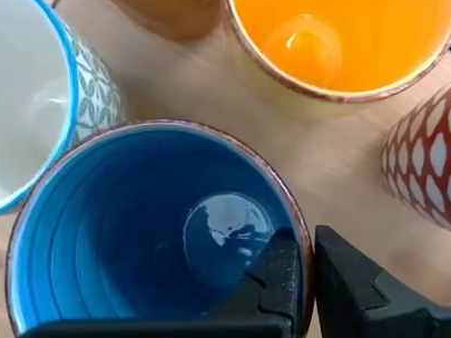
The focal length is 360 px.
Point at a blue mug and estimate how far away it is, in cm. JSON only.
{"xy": [157, 209], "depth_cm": 14.9}
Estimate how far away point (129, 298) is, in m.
0.134
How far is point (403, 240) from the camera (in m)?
0.235
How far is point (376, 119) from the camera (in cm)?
23.2
